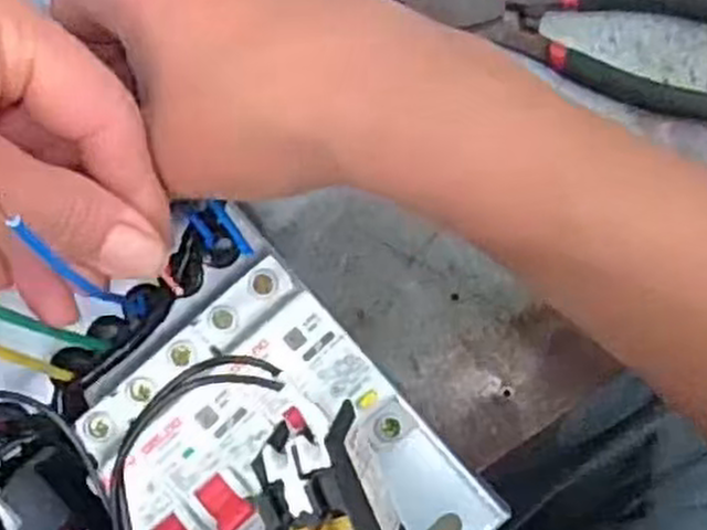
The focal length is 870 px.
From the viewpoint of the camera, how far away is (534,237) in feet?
0.757

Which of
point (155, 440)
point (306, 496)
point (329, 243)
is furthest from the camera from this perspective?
point (329, 243)

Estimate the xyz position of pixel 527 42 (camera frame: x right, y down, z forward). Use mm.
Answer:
(71, -91, 358)

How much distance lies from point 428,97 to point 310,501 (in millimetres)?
109

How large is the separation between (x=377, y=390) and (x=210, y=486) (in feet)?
0.195

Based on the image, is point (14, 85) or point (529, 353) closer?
point (14, 85)

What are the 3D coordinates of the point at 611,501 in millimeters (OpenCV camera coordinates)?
(141, 129, 467)

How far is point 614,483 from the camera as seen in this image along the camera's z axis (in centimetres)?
47.0

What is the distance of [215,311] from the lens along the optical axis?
29.1 centimetres

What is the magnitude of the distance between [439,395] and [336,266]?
2.67 inches

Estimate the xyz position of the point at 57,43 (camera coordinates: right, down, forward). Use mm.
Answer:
(-77, -58, 230)

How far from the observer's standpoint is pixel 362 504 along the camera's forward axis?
23.8cm

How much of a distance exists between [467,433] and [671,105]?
0.160 meters

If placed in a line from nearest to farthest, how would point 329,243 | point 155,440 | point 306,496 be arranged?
point 306,496, point 155,440, point 329,243

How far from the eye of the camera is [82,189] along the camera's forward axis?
246 millimetres

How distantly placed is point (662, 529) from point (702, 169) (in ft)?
0.918

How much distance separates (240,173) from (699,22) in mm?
227

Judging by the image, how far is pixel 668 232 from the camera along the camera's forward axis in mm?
226

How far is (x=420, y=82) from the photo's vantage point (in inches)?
8.91

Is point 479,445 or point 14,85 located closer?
point 14,85

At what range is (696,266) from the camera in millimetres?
224

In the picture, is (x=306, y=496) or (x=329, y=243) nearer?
(x=306, y=496)

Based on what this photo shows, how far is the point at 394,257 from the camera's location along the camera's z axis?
35.6cm
